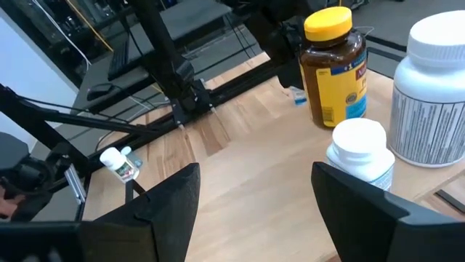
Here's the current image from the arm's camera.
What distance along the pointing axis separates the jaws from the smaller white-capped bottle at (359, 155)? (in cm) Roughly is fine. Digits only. 7
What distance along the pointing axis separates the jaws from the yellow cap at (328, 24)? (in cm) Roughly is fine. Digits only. 15
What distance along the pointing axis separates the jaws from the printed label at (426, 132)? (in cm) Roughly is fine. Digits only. 9
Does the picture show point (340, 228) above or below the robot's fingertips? below
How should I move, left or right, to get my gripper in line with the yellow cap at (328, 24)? right
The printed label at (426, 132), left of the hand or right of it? right
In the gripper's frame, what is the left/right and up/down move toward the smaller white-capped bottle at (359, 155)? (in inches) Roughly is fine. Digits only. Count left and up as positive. -3, -1
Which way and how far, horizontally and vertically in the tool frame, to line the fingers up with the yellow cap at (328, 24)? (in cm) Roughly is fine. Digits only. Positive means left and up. -8, 7
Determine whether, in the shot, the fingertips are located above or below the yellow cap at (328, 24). below
